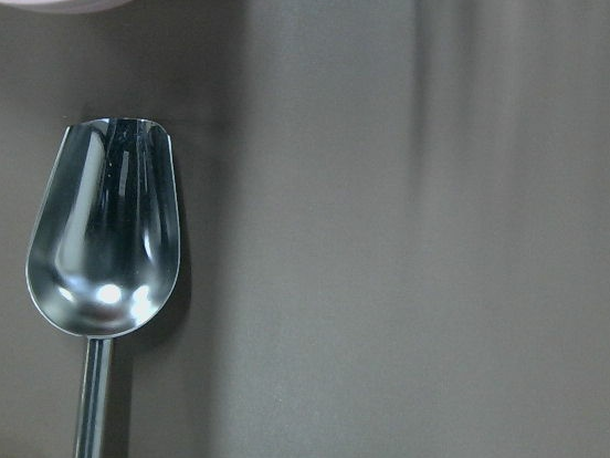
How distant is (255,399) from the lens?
36.4cm

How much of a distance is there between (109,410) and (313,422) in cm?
14.4

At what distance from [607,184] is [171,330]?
0.321m

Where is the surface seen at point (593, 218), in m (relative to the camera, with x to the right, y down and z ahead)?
(0.201, -0.007, 0.357)

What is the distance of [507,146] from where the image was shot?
354mm

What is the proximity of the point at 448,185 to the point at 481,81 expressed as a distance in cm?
7.5

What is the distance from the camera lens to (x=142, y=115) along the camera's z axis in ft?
1.163

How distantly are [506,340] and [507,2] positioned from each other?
0.766 feet

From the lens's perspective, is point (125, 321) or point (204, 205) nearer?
point (125, 321)

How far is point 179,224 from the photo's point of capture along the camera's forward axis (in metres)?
0.358

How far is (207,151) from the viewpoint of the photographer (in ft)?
1.167

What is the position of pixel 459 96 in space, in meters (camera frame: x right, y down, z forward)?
(0.106, -0.091, 0.352)

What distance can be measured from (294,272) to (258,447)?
0.127 metres

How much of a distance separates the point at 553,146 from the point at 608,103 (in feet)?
0.157

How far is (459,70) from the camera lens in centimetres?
35.1

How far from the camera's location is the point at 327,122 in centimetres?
35.4

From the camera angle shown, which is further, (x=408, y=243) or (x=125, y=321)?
(x=408, y=243)

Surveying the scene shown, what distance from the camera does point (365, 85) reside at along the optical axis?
1.154ft

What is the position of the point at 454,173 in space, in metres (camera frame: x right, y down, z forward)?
(0.104, -0.039, 0.355)

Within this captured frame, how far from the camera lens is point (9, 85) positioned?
35.4cm
